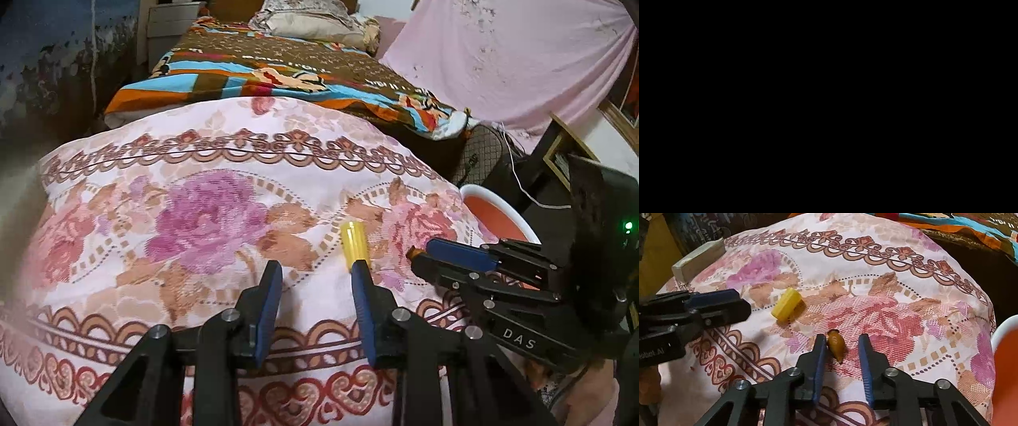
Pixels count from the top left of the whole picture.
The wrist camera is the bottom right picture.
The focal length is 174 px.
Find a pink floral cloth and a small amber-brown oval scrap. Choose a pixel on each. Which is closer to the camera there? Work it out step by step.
Pink floral cloth: at (898, 264), depth ~ 16.7 cm
Small amber-brown oval scrap: at (835, 345), depth ~ 11.7 cm
Depths: 11.7 < 16.7
Answer: small amber-brown oval scrap
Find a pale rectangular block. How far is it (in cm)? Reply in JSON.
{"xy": [698, 260], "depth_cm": 25.8}
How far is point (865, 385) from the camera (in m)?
0.083
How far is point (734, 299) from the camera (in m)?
0.122
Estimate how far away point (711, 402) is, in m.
0.087
